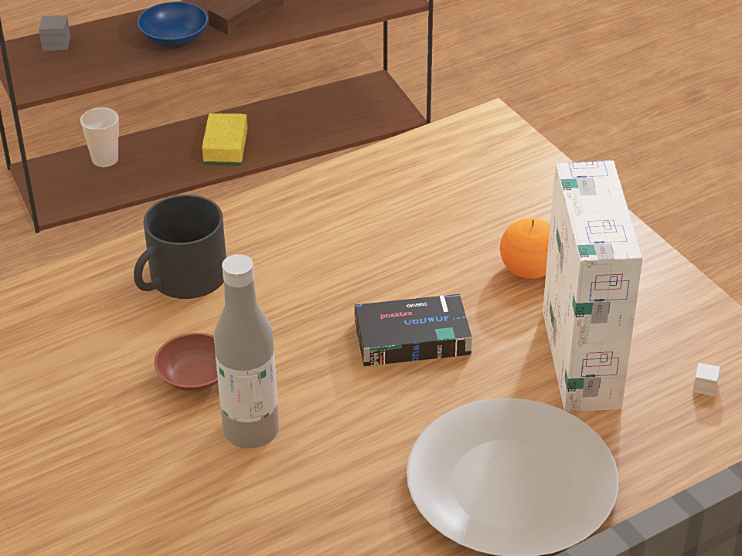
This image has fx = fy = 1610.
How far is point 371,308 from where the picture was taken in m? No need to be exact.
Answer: 1.8
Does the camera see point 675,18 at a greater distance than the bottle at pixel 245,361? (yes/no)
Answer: Yes.
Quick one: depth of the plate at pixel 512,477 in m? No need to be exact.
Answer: 1.7
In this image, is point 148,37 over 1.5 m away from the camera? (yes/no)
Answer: Yes.
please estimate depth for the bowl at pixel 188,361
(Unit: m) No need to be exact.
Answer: 1.8
